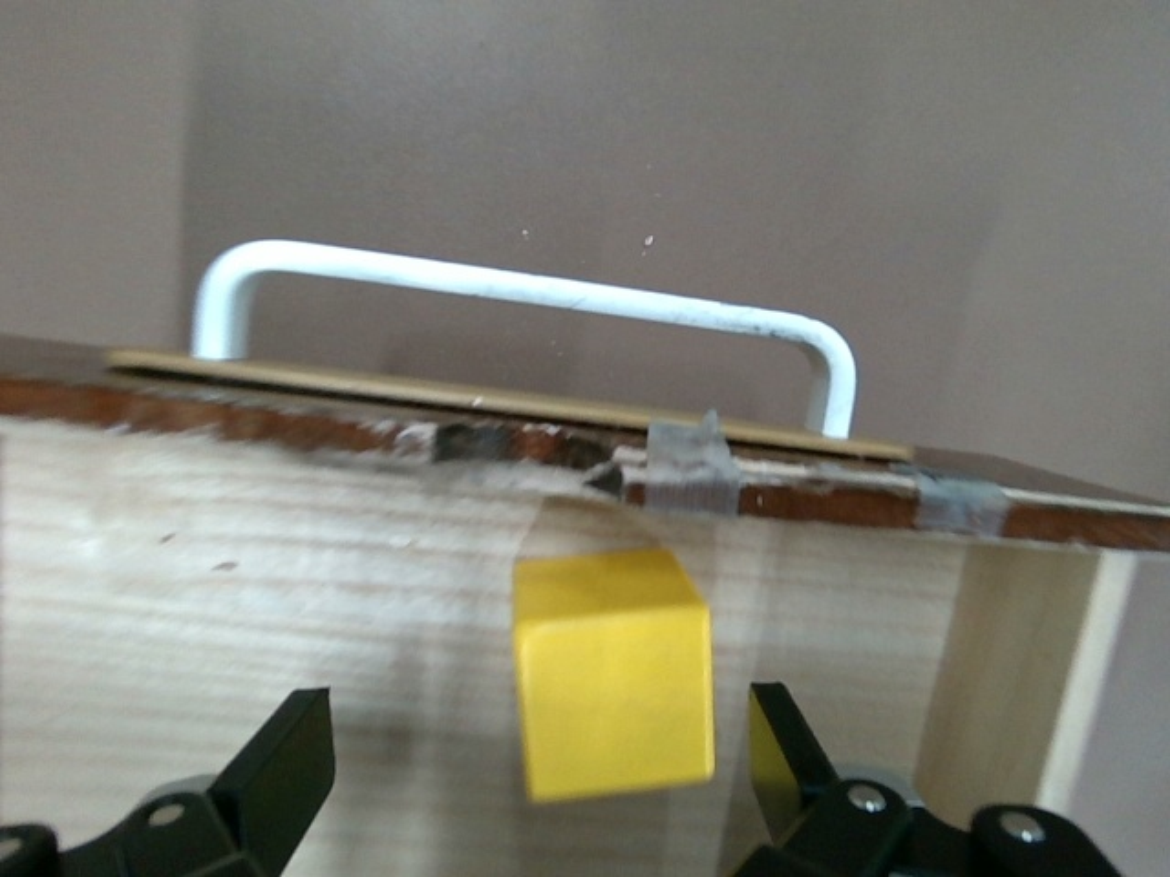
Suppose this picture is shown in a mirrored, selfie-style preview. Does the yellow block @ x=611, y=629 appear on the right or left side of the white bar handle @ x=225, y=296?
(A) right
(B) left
(B) left
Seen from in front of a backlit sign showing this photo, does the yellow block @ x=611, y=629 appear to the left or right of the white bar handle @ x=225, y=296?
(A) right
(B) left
(A) right
